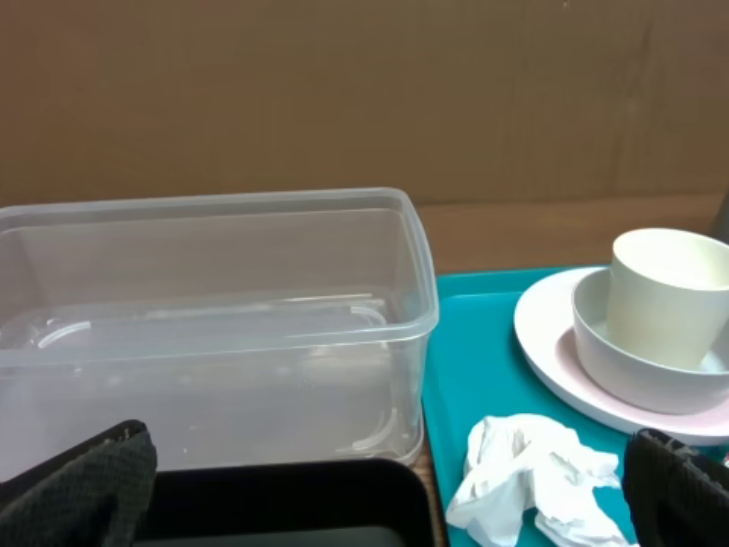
### Say how far point [292, 180] is from the tissue at [535, 479]. No need to be exact.
approx. 18 inches

### I want to know how far the tissue at [535, 479] is from the camera. No need to be exact.
approx. 9 inches

### Which one is closer to the lens, point [623, 177] or point [708, 301], in this image?
point [708, 301]

### Tell me: point [720, 459] or point [700, 199], which is nearer the camera?
point [720, 459]

### I need to know: is point [333, 363] nearer the camera than point [501, 135] is?
yes

### Judging from the image, how far is point [700, 199] from point [708, 301]? No need to be exact.
approx. 17 inches

